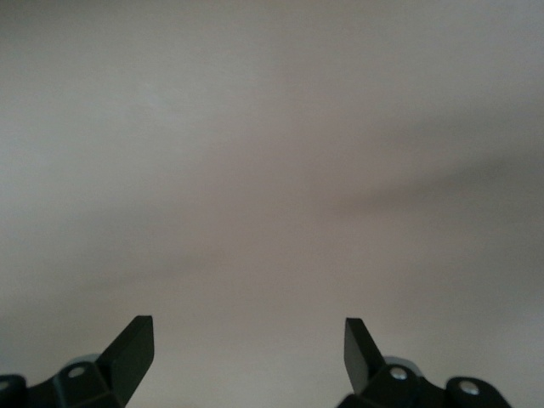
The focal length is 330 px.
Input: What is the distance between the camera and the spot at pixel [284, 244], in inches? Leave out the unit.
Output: 20.7
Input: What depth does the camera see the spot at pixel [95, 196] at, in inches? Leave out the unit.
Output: 21.2
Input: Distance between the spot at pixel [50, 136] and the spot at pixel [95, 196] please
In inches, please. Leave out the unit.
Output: 4.5
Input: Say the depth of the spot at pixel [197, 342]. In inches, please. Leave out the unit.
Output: 23.9
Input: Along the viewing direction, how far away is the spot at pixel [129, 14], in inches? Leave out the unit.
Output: 17.6
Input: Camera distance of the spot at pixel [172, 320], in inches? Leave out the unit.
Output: 23.5
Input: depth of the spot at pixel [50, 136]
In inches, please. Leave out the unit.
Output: 20.3
